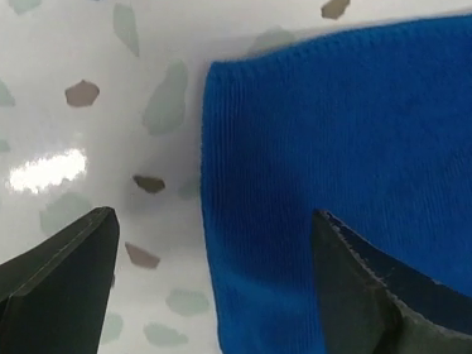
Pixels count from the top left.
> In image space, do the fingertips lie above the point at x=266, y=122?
No.
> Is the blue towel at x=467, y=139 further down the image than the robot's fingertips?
No.
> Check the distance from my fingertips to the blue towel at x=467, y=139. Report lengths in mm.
My estimate: 86 millimeters.
